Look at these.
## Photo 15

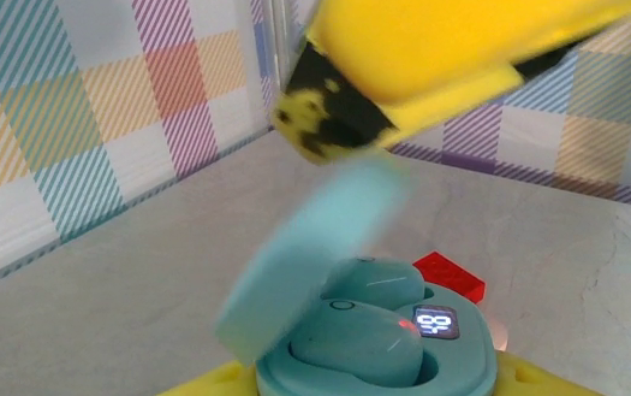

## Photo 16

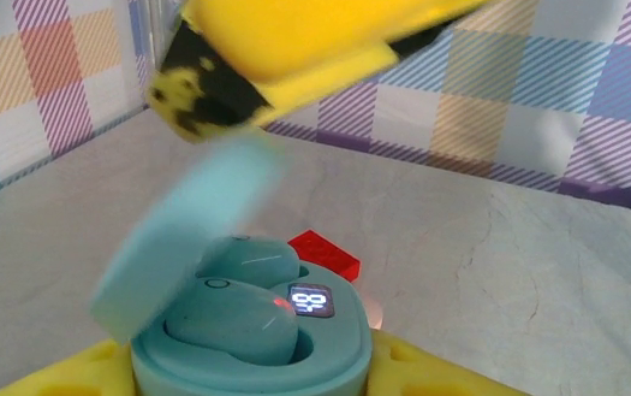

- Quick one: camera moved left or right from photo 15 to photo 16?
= right
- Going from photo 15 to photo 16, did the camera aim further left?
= no
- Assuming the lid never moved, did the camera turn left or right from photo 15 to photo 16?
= right
